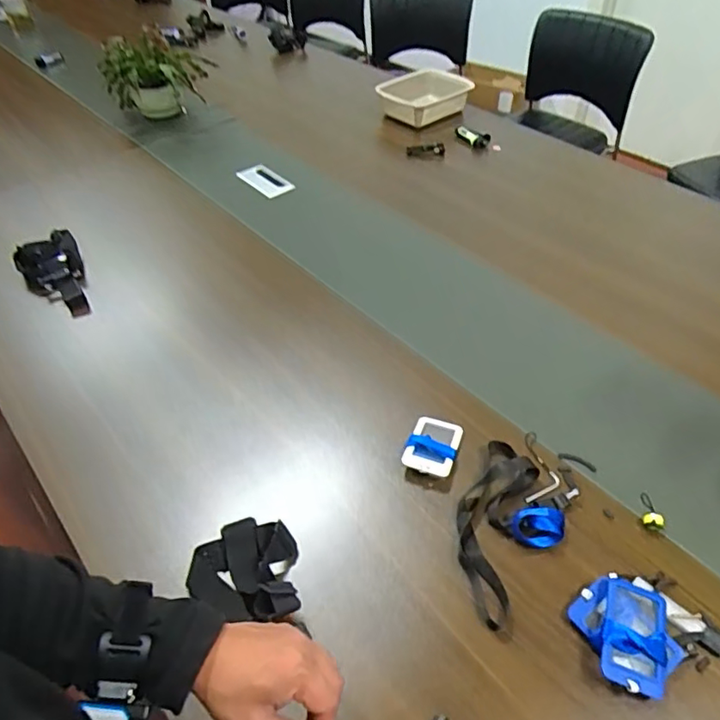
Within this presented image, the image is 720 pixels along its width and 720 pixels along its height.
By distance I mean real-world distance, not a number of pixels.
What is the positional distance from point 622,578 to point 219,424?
0.604 meters

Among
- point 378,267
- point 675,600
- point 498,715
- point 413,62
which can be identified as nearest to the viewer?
point 498,715

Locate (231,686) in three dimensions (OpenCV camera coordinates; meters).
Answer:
(-0.093, 0.238, 0.414)

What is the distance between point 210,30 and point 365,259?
143.7 cm

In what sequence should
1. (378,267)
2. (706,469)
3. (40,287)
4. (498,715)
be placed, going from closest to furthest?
(498,715) < (706,469) < (40,287) < (378,267)

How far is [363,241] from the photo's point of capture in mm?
1327

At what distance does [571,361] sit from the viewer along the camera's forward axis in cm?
103.6

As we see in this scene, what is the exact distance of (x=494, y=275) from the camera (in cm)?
114.4

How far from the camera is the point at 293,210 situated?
1.330 m

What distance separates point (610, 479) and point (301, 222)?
0.855 metres

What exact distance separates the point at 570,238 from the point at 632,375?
474 mm

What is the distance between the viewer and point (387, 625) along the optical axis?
658mm

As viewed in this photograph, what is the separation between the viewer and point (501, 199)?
4.634 ft

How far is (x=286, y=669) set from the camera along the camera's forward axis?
42.2 cm

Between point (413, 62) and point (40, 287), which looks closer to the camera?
point (40, 287)

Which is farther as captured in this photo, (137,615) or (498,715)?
(498,715)

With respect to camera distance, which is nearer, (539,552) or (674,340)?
(539,552)

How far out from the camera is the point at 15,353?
3.327 feet

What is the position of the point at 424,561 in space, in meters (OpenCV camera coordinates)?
(0.080, 0.253, 0.713)

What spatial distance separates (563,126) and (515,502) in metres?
1.738

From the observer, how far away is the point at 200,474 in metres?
0.841

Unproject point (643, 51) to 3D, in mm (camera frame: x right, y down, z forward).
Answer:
(888, -963, 1777)

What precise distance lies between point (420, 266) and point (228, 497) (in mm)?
685
